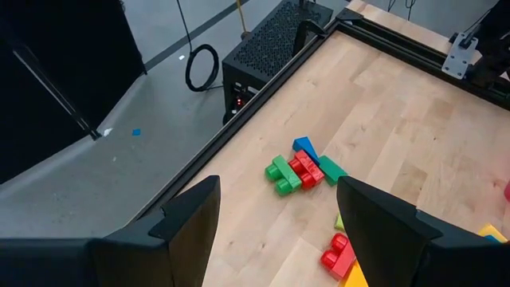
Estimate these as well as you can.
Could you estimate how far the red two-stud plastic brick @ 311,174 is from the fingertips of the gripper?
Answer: About 345 millimeters straight-line.
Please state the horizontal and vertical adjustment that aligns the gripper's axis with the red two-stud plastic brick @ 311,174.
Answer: It's 81 millimeters right and 142 millimeters down.
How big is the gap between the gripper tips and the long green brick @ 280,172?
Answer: 342 millimeters.
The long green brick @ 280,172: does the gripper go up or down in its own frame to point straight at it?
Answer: Shift down.
